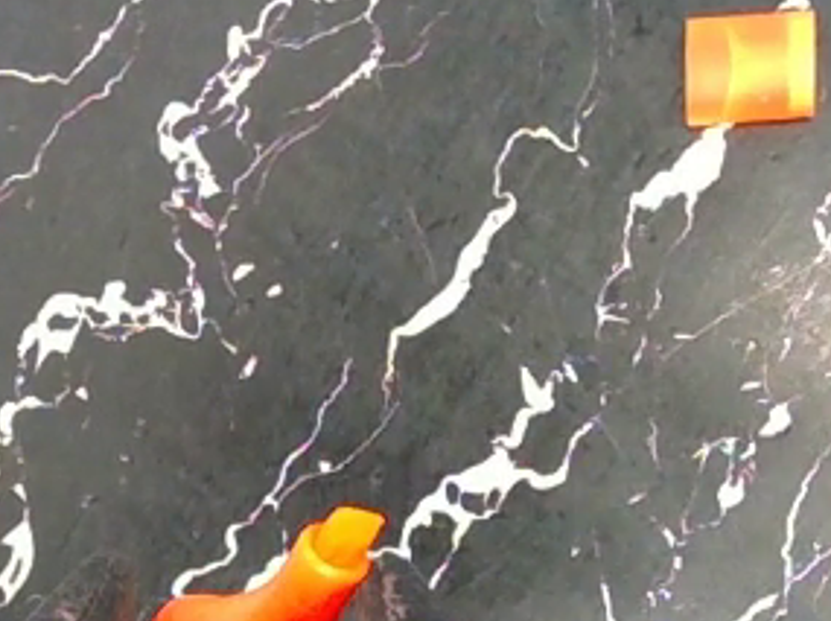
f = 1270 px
Does the orange cap at [750, 53] lie within pixel columns 0 to width / 2? -> no
Would the orange cap at [750, 53] appear on the right or left if this photo were shown mirrored? -> left
